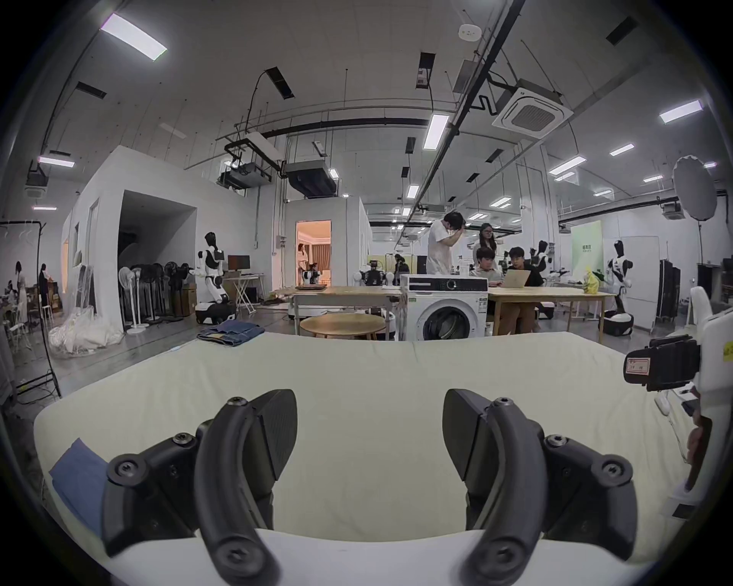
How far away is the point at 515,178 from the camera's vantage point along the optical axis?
5806 mm

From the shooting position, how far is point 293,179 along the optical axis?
4.834 meters

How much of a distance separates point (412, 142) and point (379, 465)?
25.893 ft

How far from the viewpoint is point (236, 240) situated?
500.2 centimetres

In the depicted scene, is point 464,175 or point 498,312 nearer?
point 498,312

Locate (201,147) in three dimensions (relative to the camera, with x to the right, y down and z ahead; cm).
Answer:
(-479.6, -425.6, 414.6)

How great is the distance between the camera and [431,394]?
1.676 feet

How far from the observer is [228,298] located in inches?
126.68

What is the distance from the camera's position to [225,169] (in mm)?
4379

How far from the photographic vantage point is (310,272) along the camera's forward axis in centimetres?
348.8

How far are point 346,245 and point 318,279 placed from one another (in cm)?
280.4

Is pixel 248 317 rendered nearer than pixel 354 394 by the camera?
No

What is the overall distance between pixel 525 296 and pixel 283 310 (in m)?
4.407

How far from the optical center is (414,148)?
638.6cm

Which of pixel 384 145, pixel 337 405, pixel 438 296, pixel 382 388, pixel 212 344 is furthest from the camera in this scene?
pixel 384 145

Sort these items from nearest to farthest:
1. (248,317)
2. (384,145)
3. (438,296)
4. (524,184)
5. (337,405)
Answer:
(337,405)
(438,296)
(248,317)
(524,184)
(384,145)

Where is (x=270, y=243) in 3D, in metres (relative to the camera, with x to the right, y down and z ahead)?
(-2.696, -1.403, 5.618)

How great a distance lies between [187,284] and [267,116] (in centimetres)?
443.9

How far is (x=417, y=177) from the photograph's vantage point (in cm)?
829.0

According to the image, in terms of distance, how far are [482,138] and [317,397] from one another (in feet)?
25.879

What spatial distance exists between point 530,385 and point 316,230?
6857 mm

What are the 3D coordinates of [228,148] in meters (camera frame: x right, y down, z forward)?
(-3.198, -3.360, 3.644)

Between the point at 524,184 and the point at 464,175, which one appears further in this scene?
the point at 464,175
